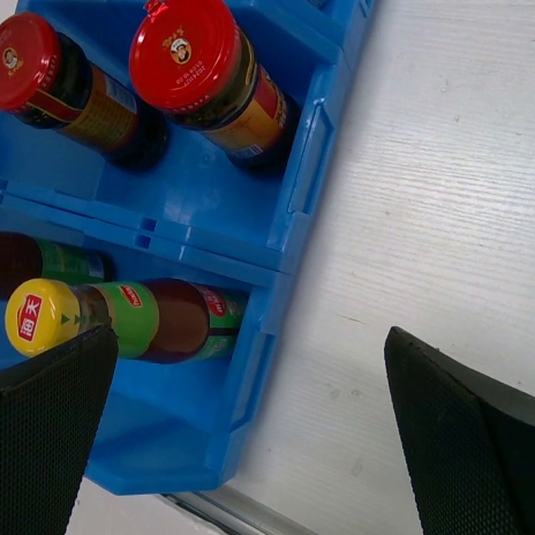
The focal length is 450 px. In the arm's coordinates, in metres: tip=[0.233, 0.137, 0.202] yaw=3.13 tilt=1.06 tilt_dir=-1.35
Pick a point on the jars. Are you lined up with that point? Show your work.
Jars: pixel (185, 47)
Spot straight below the gripper: (363, 337)
Offset right in the picture ≈ -0.063 m
Offset up in the picture ≈ 0.150 m
Picture right, in the arm's axes = (cos(yaw), sin(yaw)) = (cos(3.13), sin(3.13)) = (-1.000, 0.012)
Picture up, in the arm's axes = (-sin(yaw), cos(yaw)) = (-0.012, -1.000)
Move = offset right * picture right + offset up * picture up = -0.063 * (-1.000, 0.012) + 0.150 * (-0.012, -1.000) = (0.061, -0.151) m
New position = tip + move = (0.233, 0.137) + (0.061, -0.151) = (0.294, -0.014) m
Distance to move = sqrt(0.061^2 + (-0.151)^2) = 0.163 m
Lined up (within 0.02 m)? 0.163 >= 0.02, so no
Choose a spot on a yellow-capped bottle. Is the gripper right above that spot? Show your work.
Yellow-capped bottle: pixel (39, 317)
Spot straight below the gripper: (363, 337)
Offset right in the picture ≈ -0.095 m
Offset up in the picture ≈ 0.006 m
Picture right, in the arm's axes = (cos(yaw), sin(yaw)) = (cos(3.13), sin(3.13)) = (-1.000, 0.012)
Picture up, in the arm's axes = (-sin(yaw), cos(yaw)) = (-0.012, -1.000)
Move = offset right * picture right + offset up * picture up = -0.095 * (-1.000, 0.012) + 0.006 * (-0.012, -1.000) = (0.095, -0.007) m
New position = tip + move = (0.233, 0.137) + (0.095, -0.007) = (0.328, 0.130) m
Distance to move = sqrt(0.095^2 + (-0.007)^2) = 0.095 m
Lined up (within 0.02 m)? 0.095 >= 0.02, so no
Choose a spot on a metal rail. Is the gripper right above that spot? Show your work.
Metal rail: pixel (247, 525)
Spot straight below the gripper: (363, 337)
Offset right in the picture ≈ -0.091 m
Offset up in the picture ≈ -0.144 m
Picture right, in the arm's axes = (cos(yaw), sin(yaw)) = (cos(3.13), sin(3.13)) = (-1.000, 0.012)
Picture up, in the arm's axes = (-sin(yaw), cos(yaw)) = (-0.012, -1.000)
Move = offset right * picture right + offset up * picture up = -0.091 * (-1.000, 0.012) + (-0.144) * (-0.012, -1.000) = (0.093, 0.143) m
New position = tip + move = (0.233, 0.137) + (0.093, 0.143) = (0.326, 0.280) m
Distance to move = sqrt(0.093^2 + 0.143^2) = 0.171 m
Lined up (within 0.02 m)? 0.171 >= 0.02, so no
